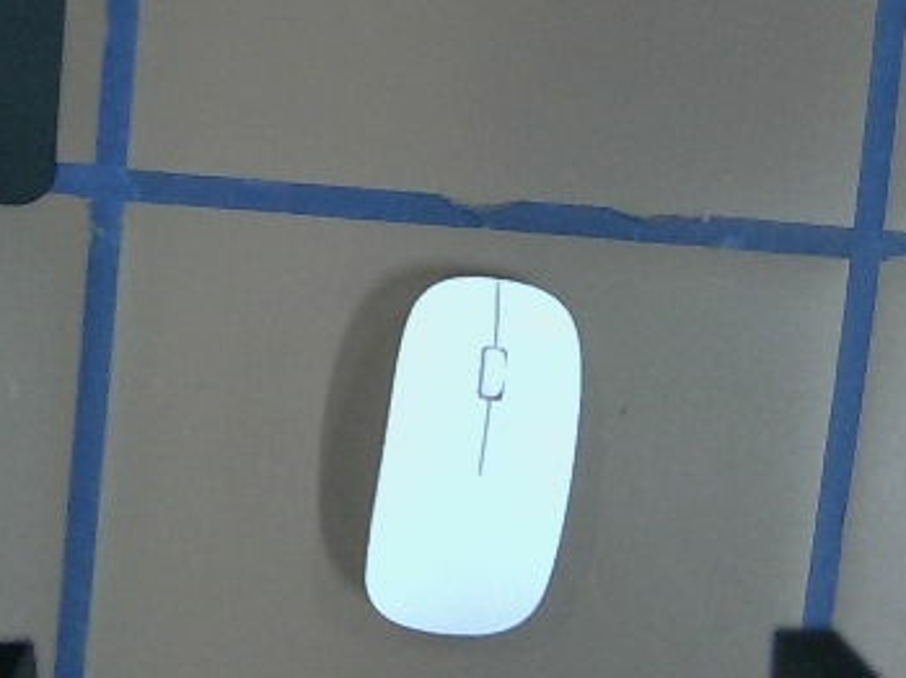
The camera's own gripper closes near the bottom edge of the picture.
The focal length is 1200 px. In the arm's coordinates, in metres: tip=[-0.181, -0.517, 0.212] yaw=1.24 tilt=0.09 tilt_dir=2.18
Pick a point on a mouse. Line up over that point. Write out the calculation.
Mouse: at (480, 454)
Spot straight below the gripper: (312, 387)
Error right in the picture ≈ 0.049 m
Error up in the picture ≈ -0.019 m
Picture right, in the arm's axes = (cos(yaw), sin(yaw)) = (cos(1.24), sin(1.24)) = (0.325, 0.946)
Picture up, in the arm's axes = (-sin(yaw), cos(yaw)) = (-0.946, 0.325)
Move = error right × picture right + error up × picture up = 0.049 × (0.325, 0.946) + (-0.019) × (-0.946, 0.325) = (0.034, 0.040) m
Target = tip + move = (-0.181, -0.517) + (0.034, 0.040) = (-0.147, -0.477) m
Distance to move = √(0.034² + 0.040²) = 0.052 m
Lined up to begin with (within 0.02 m)? 0.052 ≥ 0.02, so no
